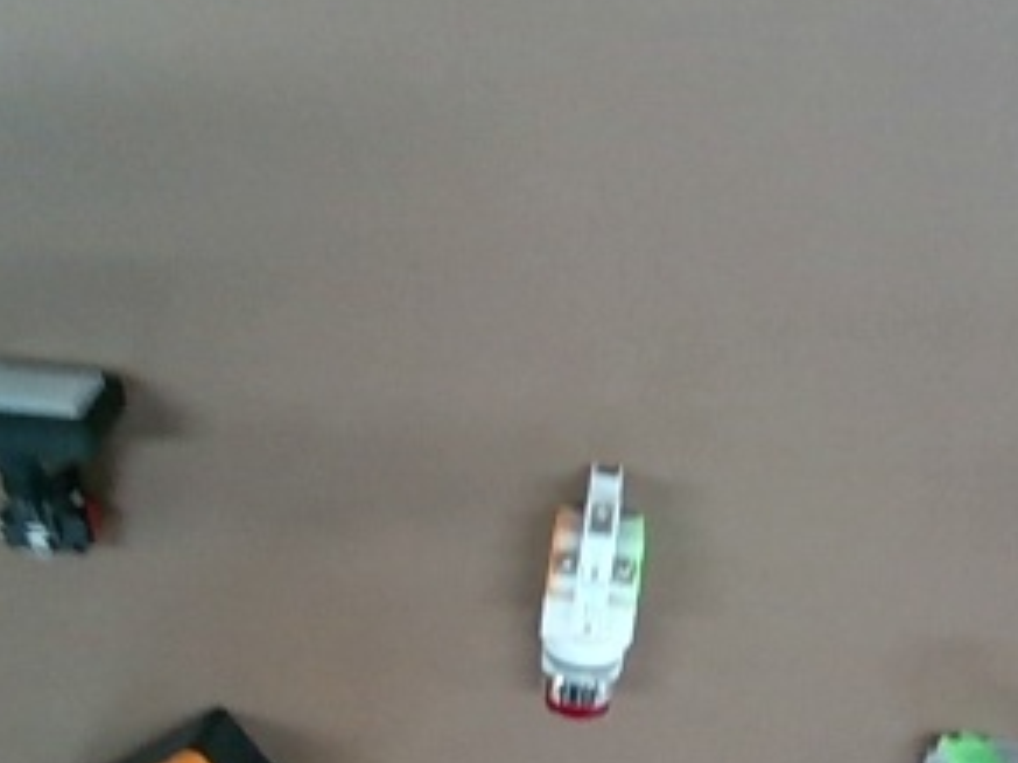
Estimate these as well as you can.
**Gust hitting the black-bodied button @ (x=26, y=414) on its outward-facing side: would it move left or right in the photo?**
right

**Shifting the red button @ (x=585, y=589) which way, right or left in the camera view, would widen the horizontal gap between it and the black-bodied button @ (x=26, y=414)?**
right

